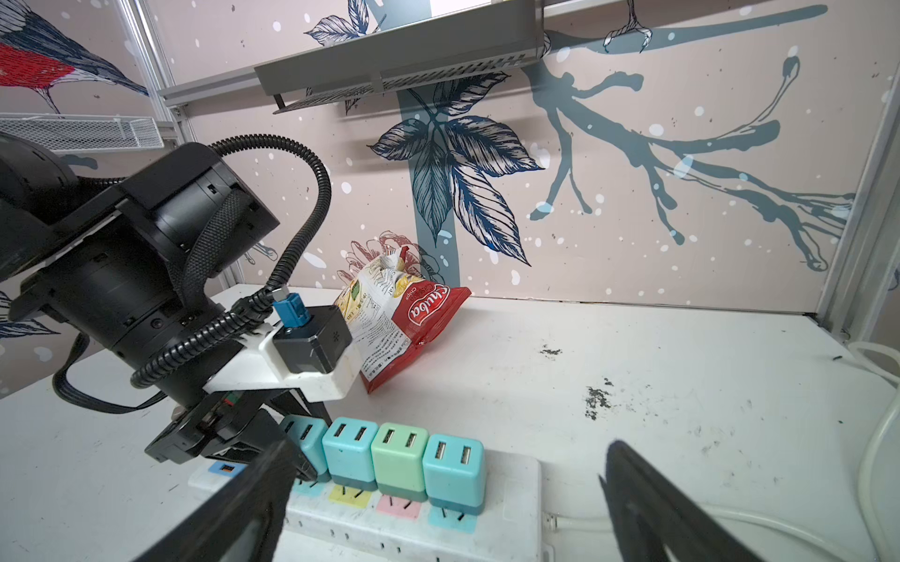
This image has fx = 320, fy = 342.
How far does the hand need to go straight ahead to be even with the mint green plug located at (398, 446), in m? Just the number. 0.091
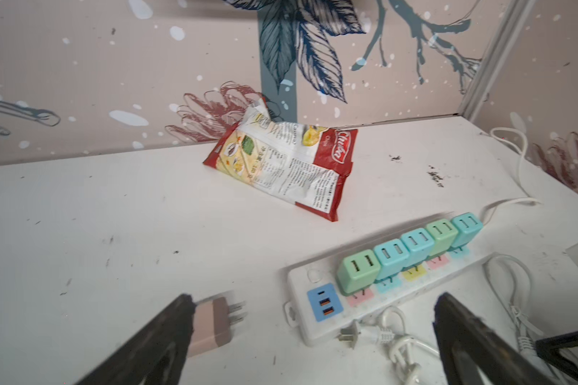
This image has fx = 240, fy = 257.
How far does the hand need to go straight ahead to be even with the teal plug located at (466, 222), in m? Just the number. 0.197
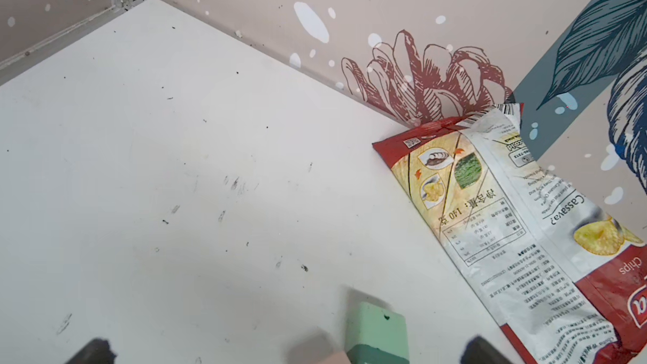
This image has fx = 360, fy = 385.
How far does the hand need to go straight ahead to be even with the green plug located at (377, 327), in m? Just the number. 0.123
